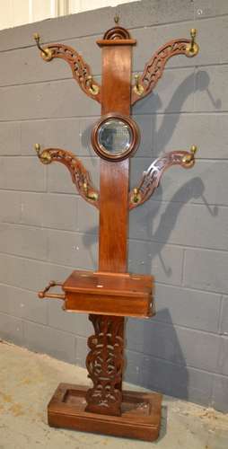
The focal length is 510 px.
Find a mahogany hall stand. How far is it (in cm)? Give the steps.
Pixel: (113, 237)
Edges: (102, 431), (117, 22)
Apparent size = √((117 − 102)² + (431 − 22)²) = 409 px
Physical size ≈ 203.8 cm
Depth = focal length × physical size / apparent size = 510 × 203.8 / 409 = 254.1 cm
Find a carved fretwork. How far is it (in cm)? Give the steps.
Pixel: (105, 365)
Edges: (104, 413), (107, 316)
Apparent size = √((107 − 104)² + (413 − 316)²) = 97 px
Physical size ≈ 49.4 cm
Depth = focal length × physical size / apparent size = 510 × 49.4 / 97 = 259.7 cm
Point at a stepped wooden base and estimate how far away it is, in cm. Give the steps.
Pixel: (122, 426)
Edges: (48, 408), (160, 419)
Apparent size = √((160 − 48)² + (419 − 408)²) = 113 px
Physical size ≈ 59.1 cm
Depth = focal length × physical size / apparent size = 510 × 59.1 / 113 = 266.7 cm
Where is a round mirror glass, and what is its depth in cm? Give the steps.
Pixel: (115, 136)
Edges: (111, 118), (118, 154)
Apparent size = √((118 − 111)² + (154 − 118)²) = 37 px
Physical size ≈ 17.2 cm
Depth = focal length × physical size / apparent size = 510 × 17.2 / 37 = 237.1 cm
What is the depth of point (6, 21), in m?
3.35
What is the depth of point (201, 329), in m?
2.88
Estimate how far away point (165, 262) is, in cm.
292.9
